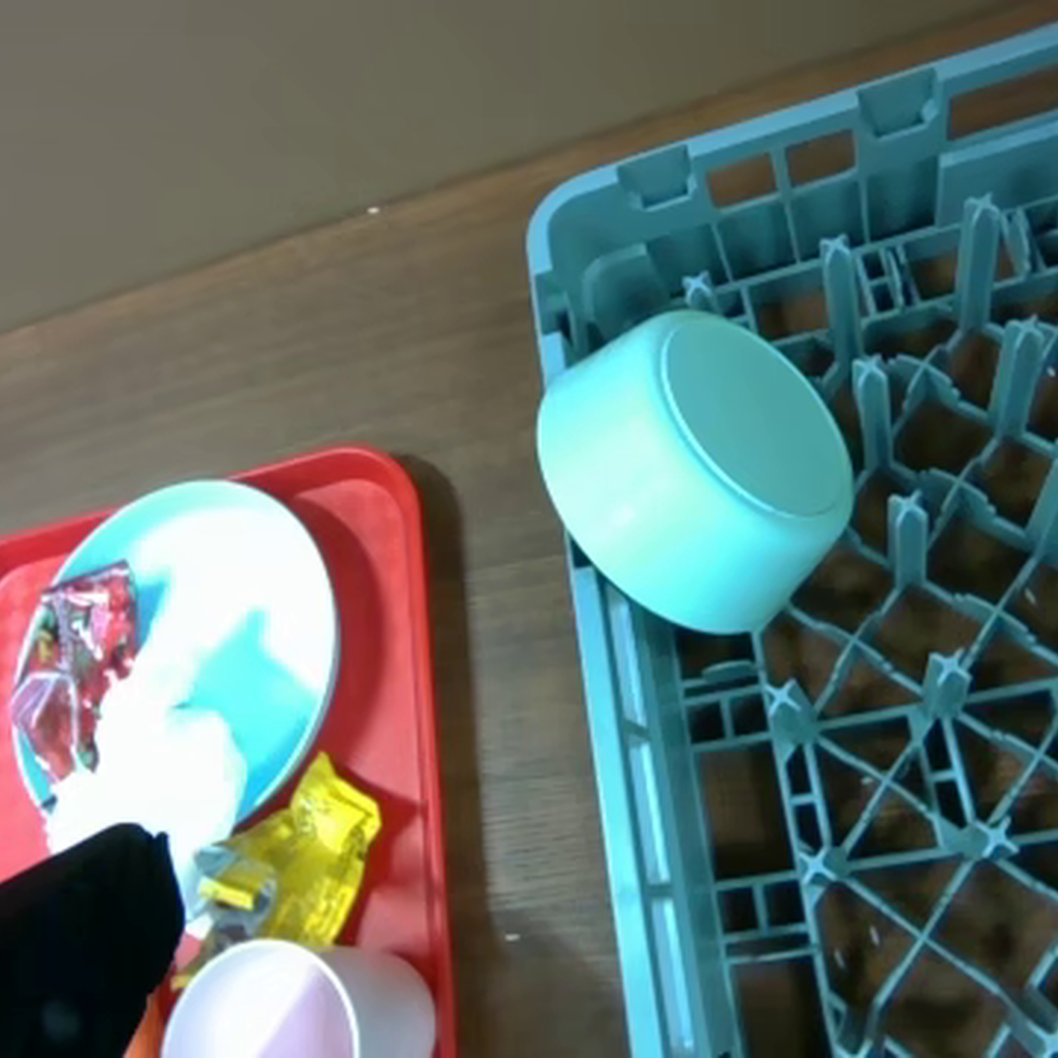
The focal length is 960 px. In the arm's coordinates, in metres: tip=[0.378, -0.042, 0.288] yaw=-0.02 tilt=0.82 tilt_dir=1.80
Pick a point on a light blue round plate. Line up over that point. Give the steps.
Light blue round plate: at (216, 545)
Where the gripper would land: (810, 882)
Error right in the picture ≈ -0.290 m
Error up in the picture ≈ 0.162 m
Picture right, in the arm's axes = (cos(yaw), sin(yaw)) = (cos(-0.02), sin(-0.02)) = (1.000, -0.020)
Picture up, in the arm's axes = (-sin(yaw), cos(yaw)) = (0.020, 1.000)
Move = error right × picture right + error up × picture up = -0.290 × (1.000, -0.020) + 0.162 × (0.020, 1.000) = (-0.287, 0.168) m
New position = tip + move = (0.378, -0.042) + (-0.287, 0.168) = (0.091, 0.126) m
Distance to move = √((-0.287)² + 0.168²) = 0.333 m
Lined up to begin with (within 0.02 m)? 0.333 ≥ 0.02, so no
